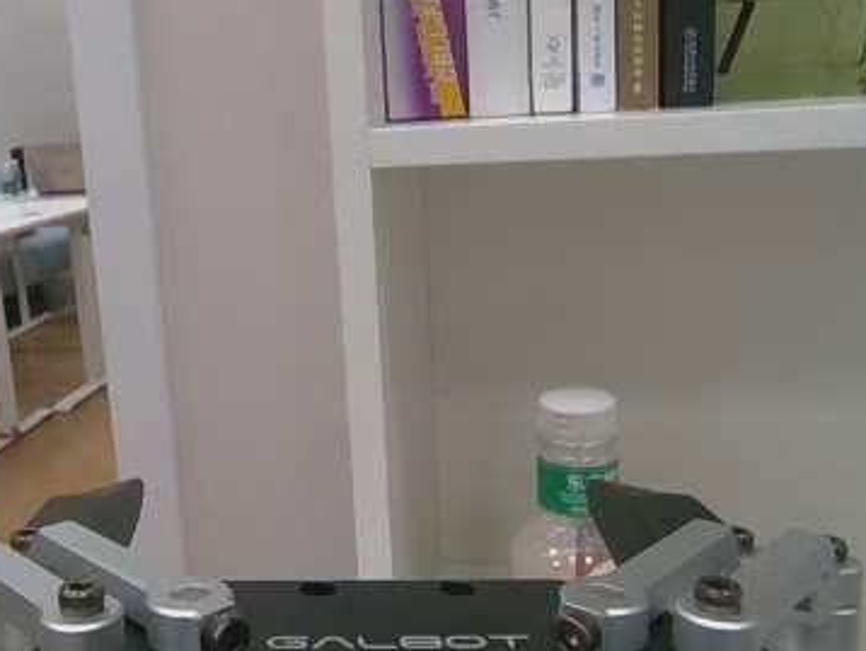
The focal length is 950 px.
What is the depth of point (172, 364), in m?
0.76
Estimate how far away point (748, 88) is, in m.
0.51
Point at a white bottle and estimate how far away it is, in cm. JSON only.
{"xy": [559, 545], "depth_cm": 48.0}
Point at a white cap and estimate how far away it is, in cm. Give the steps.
Location: (574, 417)
Edge pixels: (538, 416), (615, 416)
Apparent span = 615 - 538 = 77 px
Physical span ≈ 3.8 cm
Distance = focal length * physical span / apparent span = 950 * 3.8 / 77 = 46.9 cm
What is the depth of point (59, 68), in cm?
591.0
